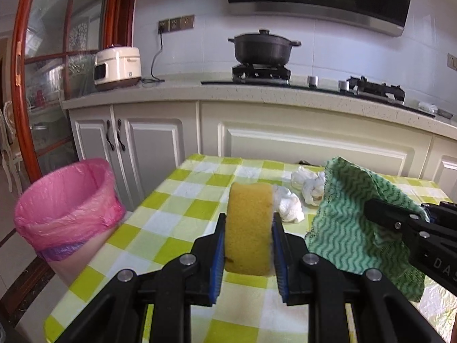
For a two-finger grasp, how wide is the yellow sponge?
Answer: 0.9 inches
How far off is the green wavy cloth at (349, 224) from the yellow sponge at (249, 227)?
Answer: 4.0 inches
